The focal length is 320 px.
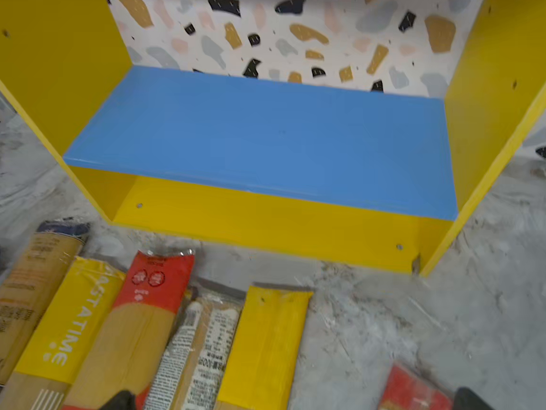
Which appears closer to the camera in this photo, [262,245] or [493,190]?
[262,245]

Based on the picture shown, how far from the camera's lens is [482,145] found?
1.005ft

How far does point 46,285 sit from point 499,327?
62.4 centimetres

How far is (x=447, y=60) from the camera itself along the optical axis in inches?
20.17

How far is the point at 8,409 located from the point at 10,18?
1.284 feet

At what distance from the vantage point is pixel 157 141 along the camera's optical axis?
0.44 meters

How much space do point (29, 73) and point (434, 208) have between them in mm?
470

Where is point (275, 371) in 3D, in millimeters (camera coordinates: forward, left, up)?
(372, -4, -186)

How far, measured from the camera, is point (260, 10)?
0.53 metres

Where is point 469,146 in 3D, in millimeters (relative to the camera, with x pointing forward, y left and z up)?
(340, -216, 60)

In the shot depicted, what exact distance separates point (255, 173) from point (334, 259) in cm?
17.8

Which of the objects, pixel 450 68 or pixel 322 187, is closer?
pixel 322 187

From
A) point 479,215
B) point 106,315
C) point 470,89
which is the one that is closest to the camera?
point 470,89

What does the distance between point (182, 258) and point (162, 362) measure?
124 millimetres

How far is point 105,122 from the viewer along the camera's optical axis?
468 millimetres

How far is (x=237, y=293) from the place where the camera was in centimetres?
46.2

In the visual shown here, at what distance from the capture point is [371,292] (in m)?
0.44

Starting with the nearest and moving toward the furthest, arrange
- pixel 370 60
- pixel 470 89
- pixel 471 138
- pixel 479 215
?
pixel 471 138 → pixel 470 89 → pixel 479 215 → pixel 370 60

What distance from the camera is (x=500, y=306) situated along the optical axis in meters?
0.42

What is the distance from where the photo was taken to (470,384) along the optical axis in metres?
0.36

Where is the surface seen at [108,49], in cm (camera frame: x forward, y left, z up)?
(49.3, 23.5, 20.8)

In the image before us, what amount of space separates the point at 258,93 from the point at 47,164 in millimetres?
436

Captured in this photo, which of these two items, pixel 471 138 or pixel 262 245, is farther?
pixel 262 245
